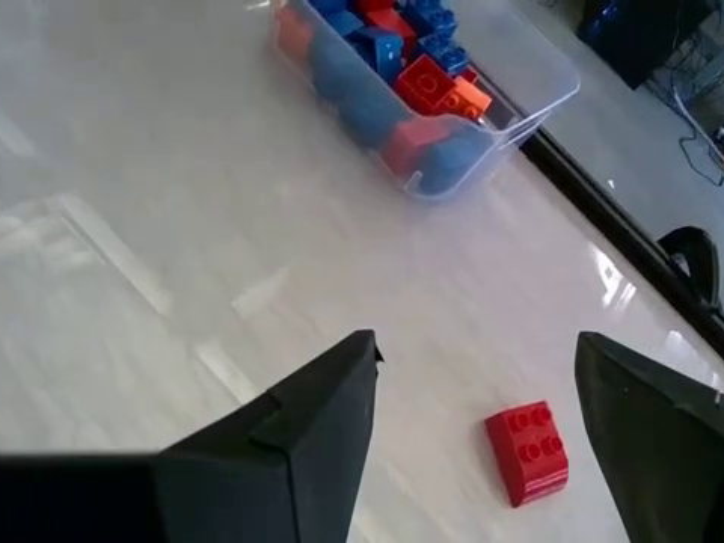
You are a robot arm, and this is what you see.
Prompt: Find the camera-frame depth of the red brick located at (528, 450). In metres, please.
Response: 0.260 m

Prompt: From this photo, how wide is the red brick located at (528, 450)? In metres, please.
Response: 0.038 m

